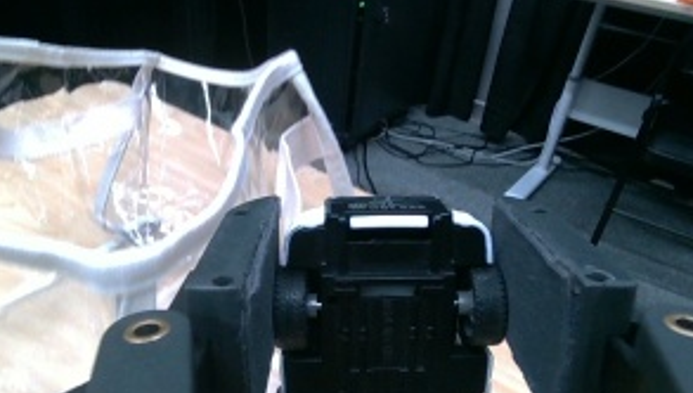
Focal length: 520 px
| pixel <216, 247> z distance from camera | 3 in |
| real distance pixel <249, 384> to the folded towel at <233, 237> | not in view |
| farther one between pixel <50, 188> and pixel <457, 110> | pixel <457, 110> |
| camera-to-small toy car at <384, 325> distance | 4 in |
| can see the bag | yes |
